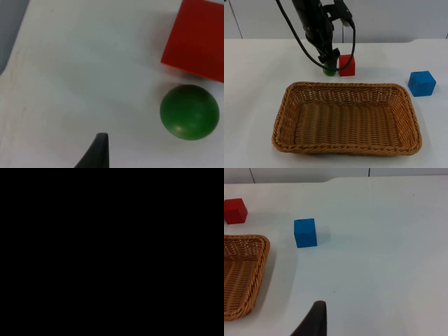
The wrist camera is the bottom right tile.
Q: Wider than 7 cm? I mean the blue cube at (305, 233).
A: No.
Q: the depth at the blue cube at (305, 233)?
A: 49 cm.
